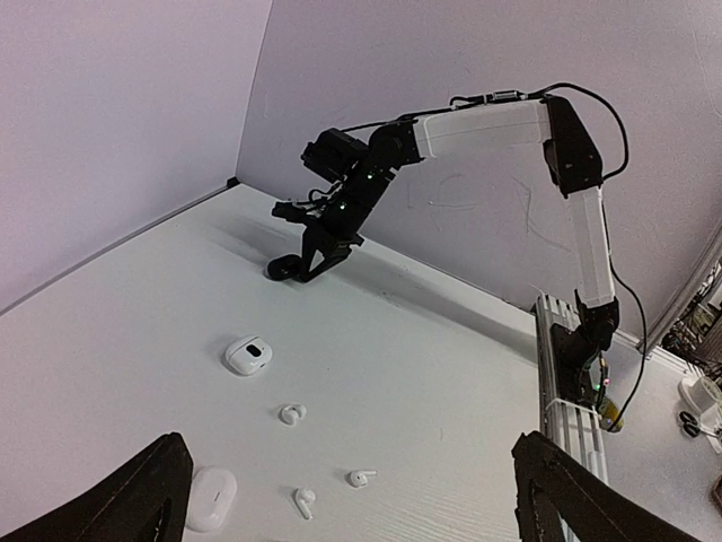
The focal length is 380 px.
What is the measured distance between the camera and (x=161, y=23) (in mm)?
447

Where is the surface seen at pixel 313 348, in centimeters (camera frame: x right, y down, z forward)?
(-4.9, 11.0, 49.6)

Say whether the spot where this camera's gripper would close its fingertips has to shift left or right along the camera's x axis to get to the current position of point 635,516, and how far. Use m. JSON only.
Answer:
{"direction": "right", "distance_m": 0.053}

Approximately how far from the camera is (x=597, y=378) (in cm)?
55.8

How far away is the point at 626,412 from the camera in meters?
0.525

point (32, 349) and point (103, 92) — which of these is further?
point (103, 92)

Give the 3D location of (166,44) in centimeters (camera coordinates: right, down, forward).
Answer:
(-28.4, -33.9, 48.0)

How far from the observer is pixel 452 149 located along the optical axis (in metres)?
0.464

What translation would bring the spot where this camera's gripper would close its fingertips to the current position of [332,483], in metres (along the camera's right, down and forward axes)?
(-0.018, 0.168, 0.251)

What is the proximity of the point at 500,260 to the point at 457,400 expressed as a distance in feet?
1.209

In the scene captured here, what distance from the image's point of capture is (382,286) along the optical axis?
26.02 inches

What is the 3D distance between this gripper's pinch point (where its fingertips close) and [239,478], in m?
0.295

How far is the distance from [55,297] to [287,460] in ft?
1.233

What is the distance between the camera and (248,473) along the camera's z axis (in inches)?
12.94

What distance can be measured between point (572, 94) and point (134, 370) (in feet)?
2.611

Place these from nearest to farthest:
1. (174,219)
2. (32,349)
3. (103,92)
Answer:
(32,349) < (103,92) < (174,219)

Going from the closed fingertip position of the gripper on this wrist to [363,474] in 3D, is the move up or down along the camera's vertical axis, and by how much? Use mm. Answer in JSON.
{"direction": "down", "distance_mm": 165}

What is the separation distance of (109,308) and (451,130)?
1.640 feet

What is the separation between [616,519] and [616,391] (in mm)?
706

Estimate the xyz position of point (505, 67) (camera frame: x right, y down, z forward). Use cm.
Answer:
(27.9, -35.3, 58.9)

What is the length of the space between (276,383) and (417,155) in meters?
0.333

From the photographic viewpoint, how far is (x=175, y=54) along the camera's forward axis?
1.673ft

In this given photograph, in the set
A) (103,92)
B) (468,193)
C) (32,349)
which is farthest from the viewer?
(468,193)

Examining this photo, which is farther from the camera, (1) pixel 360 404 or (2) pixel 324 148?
(2) pixel 324 148

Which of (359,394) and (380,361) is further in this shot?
(380,361)

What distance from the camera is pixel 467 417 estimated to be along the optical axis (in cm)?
46.4

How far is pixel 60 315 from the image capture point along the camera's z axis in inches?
15.64
